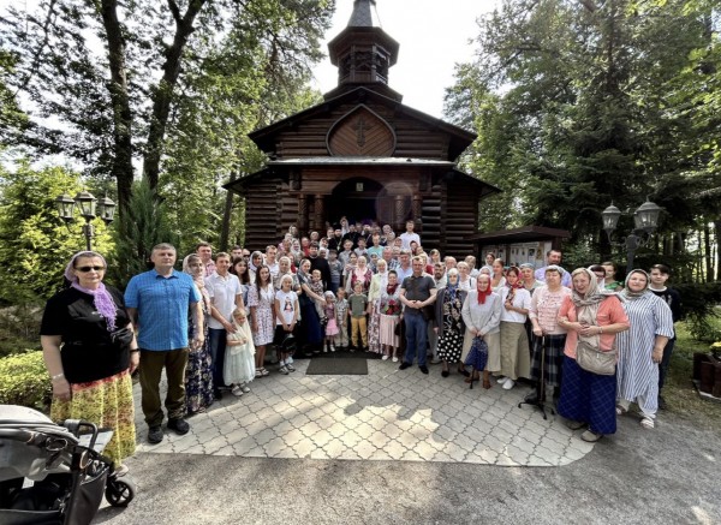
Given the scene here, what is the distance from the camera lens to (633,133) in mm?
8102

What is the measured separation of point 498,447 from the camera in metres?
3.61

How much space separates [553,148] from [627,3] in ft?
12.2

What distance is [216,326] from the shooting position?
4.41 metres

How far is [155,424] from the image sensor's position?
11.9ft

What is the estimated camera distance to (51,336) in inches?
97.7

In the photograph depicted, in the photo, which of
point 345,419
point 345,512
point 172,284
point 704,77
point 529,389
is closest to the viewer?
point 345,512

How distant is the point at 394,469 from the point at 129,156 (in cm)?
1340

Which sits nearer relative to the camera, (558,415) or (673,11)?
(558,415)

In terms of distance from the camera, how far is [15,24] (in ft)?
30.7

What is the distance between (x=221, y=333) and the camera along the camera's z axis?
177 inches

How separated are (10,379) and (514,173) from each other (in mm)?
17551

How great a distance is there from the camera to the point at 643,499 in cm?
297

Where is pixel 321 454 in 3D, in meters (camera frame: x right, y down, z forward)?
(-0.45, 2.21, 3.43)

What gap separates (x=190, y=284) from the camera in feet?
11.8

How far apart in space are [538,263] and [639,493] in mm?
4952

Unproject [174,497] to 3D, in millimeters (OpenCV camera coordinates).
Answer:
(-1756, 2227, 2822)

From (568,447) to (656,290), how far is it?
3.13m

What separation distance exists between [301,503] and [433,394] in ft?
8.63

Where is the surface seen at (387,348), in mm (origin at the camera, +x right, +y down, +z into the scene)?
(556, 1779, 6137)

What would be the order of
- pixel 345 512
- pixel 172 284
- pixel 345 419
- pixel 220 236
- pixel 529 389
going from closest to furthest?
pixel 345 512
pixel 172 284
pixel 345 419
pixel 529 389
pixel 220 236

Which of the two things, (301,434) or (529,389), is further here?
(529,389)

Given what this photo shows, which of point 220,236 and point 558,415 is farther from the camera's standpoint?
point 220,236
